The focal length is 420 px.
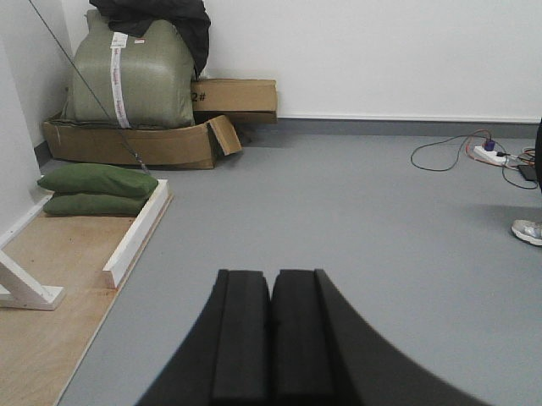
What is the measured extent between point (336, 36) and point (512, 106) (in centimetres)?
114.1

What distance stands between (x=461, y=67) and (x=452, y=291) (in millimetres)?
1536

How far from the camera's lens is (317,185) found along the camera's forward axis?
2.106 m

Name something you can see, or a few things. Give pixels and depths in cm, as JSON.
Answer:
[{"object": "cardboard box", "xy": [145, 144], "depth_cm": 216.3}]

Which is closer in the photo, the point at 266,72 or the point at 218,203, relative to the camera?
the point at 218,203

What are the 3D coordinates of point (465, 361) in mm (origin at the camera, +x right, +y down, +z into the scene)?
(542, 483, 1184)

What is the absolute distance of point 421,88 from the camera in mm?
2524

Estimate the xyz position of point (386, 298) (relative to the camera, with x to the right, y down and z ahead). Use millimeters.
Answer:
(385, 364, 1405)

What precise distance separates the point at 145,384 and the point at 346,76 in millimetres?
2006

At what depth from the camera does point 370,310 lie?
134.8 cm

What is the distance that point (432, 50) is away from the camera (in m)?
2.411

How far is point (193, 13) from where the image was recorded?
2195mm

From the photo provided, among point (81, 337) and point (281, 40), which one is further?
point (281, 40)

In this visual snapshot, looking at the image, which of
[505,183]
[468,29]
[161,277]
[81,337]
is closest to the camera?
[81,337]

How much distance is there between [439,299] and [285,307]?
1.438 metres

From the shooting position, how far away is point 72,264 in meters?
1.538

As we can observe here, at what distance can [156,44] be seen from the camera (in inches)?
83.52

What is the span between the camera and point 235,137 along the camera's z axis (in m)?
2.375
